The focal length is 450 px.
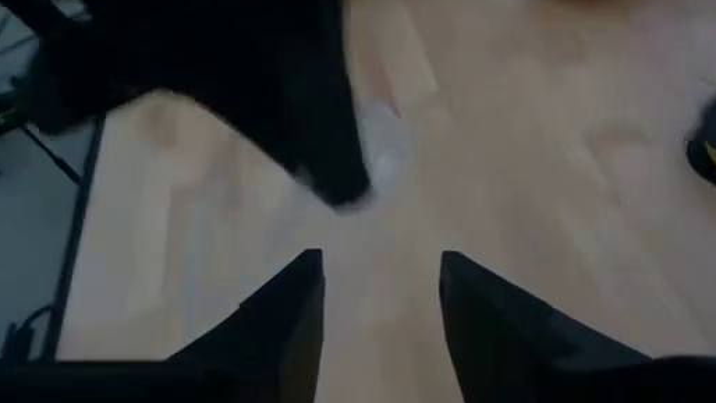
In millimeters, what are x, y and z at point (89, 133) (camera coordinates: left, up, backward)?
(362, 92, -586)

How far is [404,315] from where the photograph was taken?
1.103 ft

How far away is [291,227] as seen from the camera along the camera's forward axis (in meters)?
0.406

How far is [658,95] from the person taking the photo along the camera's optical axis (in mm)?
366

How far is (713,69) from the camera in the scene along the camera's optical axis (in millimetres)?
363

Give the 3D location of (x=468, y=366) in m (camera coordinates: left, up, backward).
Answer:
(-0.021, -0.031, -0.088)

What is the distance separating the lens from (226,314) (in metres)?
0.380

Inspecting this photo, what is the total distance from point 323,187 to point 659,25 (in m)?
0.400

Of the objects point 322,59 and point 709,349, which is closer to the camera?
point 322,59

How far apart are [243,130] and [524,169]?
0.930 ft

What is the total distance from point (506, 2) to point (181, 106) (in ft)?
1.287

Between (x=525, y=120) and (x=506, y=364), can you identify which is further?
(x=525, y=120)

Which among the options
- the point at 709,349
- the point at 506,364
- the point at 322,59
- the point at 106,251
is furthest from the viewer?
the point at 106,251

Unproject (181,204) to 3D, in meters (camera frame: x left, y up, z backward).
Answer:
(0.185, -0.003, -0.464)

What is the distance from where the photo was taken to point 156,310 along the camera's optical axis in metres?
0.404

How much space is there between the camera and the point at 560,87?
0.397 meters

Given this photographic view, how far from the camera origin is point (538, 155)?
37.0 cm

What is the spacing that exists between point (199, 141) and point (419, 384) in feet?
1.159

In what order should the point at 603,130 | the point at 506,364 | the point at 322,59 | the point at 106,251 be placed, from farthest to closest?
the point at 106,251 > the point at 603,130 > the point at 322,59 > the point at 506,364

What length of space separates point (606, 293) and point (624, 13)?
0.269 meters

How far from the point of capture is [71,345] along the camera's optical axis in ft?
1.356

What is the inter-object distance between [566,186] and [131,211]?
0.426m
